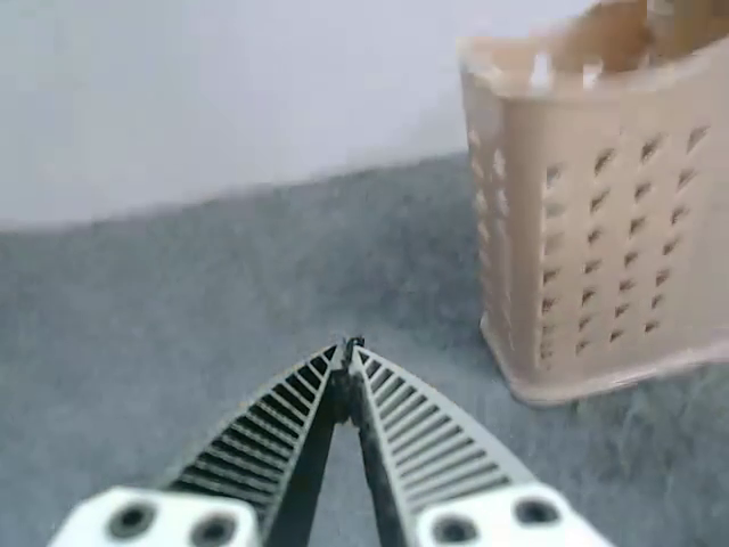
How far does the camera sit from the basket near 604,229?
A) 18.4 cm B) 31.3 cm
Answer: A) 18.4 cm
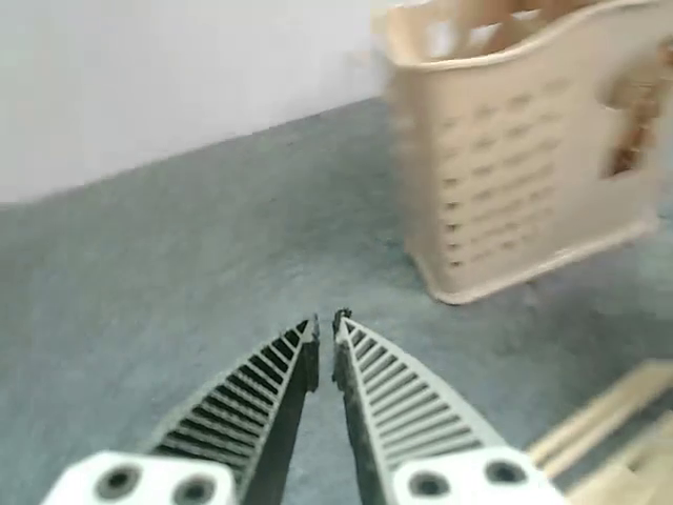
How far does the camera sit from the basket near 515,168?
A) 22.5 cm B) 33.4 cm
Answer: A) 22.5 cm
